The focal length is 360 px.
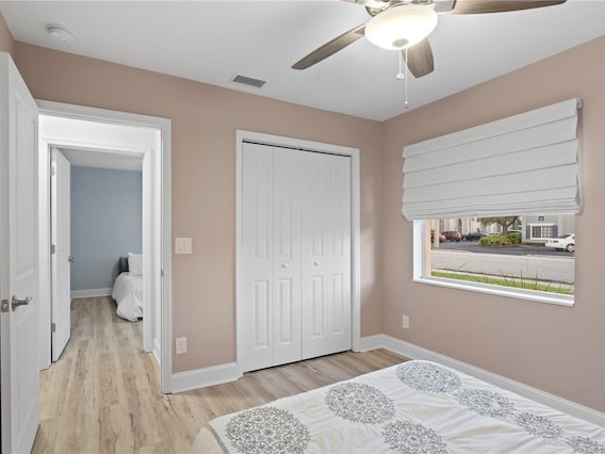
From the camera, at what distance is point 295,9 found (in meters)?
1.97

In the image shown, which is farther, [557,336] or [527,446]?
[557,336]

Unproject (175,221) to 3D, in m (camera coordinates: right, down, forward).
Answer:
(-0.99, -0.05, 2.81)

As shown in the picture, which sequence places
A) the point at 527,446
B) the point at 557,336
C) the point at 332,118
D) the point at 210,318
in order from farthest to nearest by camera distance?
1. the point at 332,118
2. the point at 210,318
3. the point at 557,336
4. the point at 527,446

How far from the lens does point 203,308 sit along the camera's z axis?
116 inches

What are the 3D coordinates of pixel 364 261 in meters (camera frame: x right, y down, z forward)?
(0.66, 0.37, 3.85)

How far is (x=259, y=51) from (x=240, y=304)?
6.51 feet

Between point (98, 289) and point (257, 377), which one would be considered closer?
point (257, 377)

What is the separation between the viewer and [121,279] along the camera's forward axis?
5679 mm

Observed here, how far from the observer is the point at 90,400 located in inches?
104

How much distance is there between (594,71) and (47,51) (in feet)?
11.6

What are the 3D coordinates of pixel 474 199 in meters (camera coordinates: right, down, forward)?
(1.40, -0.22, 2.99)

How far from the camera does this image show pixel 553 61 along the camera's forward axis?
2.52 metres

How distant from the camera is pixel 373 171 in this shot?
154 inches

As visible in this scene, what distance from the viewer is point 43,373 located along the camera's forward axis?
3.08 metres

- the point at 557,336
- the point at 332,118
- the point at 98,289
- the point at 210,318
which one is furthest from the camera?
the point at 98,289

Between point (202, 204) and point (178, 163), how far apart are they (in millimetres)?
367

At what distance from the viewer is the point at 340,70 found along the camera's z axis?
2.74 meters

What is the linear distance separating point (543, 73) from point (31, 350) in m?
3.73

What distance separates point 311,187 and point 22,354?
8.28 feet

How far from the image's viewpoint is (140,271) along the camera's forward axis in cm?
619

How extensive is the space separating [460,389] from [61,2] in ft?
9.15

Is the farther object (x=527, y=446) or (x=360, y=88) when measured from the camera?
(x=360, y=88)
